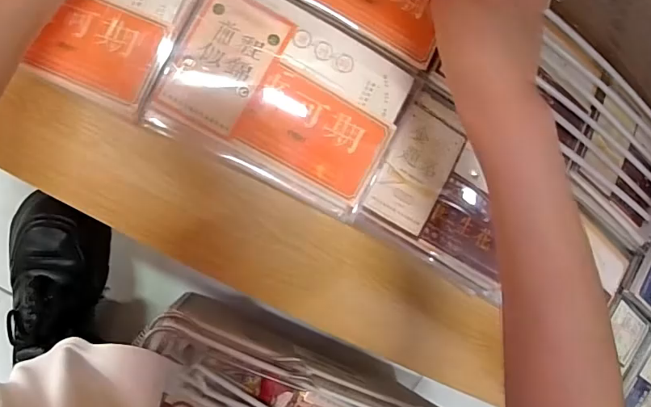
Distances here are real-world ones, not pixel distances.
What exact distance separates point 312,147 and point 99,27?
0.493ft

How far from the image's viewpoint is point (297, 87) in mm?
299

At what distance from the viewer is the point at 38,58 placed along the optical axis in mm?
256

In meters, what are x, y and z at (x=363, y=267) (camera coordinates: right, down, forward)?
(0.035, 0.055, 0.434)

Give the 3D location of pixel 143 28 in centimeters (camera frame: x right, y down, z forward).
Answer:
(-10.4, -10.6, 26.9)

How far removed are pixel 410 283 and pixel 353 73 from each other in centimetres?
21.5

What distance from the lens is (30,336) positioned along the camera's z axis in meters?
0.371

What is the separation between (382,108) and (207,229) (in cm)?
17.8

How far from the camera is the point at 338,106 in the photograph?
307 mm

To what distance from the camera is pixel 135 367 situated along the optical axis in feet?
1.068

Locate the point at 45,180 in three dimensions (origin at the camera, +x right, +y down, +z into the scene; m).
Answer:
(-0.222, -0.019, 0.353)

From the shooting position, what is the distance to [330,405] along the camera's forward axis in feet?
1.421

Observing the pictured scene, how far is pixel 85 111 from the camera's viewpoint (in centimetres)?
34.8

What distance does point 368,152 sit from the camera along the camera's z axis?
1.050 feet

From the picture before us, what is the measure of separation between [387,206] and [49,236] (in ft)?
1.023

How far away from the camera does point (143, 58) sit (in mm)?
273
